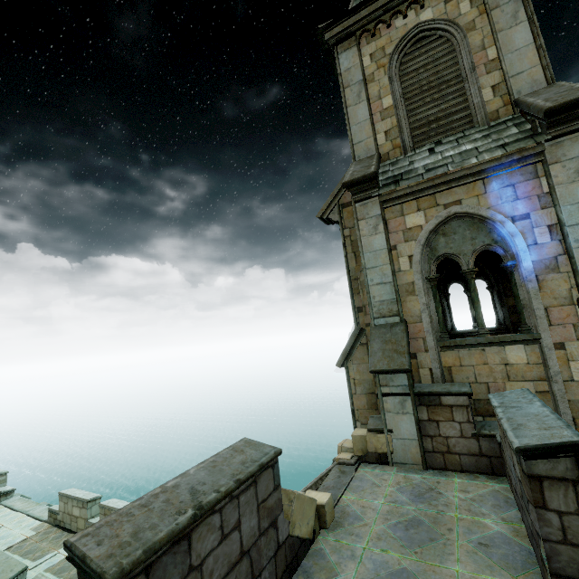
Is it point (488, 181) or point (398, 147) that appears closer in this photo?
point (488, 181)

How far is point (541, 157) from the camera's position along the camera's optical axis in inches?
243

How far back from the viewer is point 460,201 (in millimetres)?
6941

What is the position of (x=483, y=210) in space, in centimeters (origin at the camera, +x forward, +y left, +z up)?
(666, -447, 182)

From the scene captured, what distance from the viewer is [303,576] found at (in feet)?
12.7

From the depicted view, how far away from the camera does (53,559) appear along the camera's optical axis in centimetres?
1086

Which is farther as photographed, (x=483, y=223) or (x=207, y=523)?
(x=483, y=223)

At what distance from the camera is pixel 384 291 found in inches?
297

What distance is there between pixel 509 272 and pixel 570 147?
9.15 feet

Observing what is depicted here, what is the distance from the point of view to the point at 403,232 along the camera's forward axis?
7.50m

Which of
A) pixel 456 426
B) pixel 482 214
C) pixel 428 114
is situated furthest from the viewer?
pixel 428 114

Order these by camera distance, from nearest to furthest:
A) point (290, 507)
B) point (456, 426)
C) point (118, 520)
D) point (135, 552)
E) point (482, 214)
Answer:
point (135, 552), point (118, 520), point (290, 507), point (456, 426), point (482, 214)

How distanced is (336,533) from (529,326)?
18.3ft

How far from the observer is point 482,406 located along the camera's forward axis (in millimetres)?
6363

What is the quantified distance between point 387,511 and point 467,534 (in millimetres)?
1216

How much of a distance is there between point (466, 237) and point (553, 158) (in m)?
2.20

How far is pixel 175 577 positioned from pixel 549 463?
13.0ft

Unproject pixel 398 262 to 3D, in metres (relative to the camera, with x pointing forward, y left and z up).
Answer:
(7.49, -2.82, 0.69)

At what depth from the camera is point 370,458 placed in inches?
273

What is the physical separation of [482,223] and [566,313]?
2464 mm

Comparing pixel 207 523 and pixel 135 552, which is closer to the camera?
pixel 135 552

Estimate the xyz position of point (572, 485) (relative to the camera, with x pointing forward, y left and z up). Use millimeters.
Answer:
(3109, -3036, -2104)

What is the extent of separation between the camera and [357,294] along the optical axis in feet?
28.8
